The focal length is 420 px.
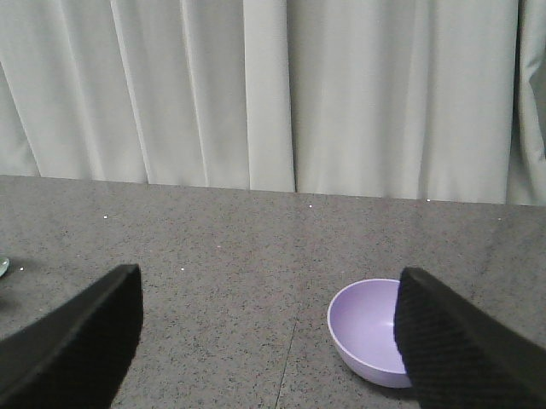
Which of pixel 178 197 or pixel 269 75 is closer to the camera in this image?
pixel 269 75

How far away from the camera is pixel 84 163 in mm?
958

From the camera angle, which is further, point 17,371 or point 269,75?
point 269,75

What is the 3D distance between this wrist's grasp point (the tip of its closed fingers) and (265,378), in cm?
39.5

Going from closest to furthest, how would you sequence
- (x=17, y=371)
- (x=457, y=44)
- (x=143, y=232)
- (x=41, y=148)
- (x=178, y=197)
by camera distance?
(x=17, y=371) < (x=457, y=44) < (x=143, y=232) < (x=178, y=197) < (x=41, y=148)

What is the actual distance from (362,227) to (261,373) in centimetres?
32.7

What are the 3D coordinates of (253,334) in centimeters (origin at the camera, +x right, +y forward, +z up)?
(-2.4, 53.1, -17.8)

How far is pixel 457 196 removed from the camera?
787 millimetres

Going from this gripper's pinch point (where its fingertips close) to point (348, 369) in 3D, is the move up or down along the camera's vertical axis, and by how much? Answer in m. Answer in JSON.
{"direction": "down", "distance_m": 0.168}

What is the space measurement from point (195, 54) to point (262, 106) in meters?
0.147

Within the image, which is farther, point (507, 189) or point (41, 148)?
point (41, 148)

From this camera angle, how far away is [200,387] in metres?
0.470

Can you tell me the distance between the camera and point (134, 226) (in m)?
0.775

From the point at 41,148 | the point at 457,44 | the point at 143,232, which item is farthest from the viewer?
the point at 41,148

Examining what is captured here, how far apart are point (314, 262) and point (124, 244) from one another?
1.057 ft

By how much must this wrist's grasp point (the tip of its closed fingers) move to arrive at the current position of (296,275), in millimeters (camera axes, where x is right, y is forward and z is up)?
(34, 505, -94)

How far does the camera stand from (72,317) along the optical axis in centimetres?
8.6

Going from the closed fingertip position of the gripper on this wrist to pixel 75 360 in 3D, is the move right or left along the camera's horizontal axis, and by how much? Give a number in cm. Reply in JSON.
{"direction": "left", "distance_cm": 3.8}

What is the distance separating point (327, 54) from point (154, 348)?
0.530 meters

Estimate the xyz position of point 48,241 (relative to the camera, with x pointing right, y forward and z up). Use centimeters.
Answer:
(-39.2, 74.7, -8.8)

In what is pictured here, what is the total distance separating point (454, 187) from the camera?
30.88 inches

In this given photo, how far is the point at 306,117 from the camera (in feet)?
2.594

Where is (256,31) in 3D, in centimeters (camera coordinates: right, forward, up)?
(-2.8, 70.8, 26.5)

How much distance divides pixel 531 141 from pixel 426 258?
10.90 inches

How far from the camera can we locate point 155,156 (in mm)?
886

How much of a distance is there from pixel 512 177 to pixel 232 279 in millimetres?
521

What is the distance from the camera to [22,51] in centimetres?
84.8
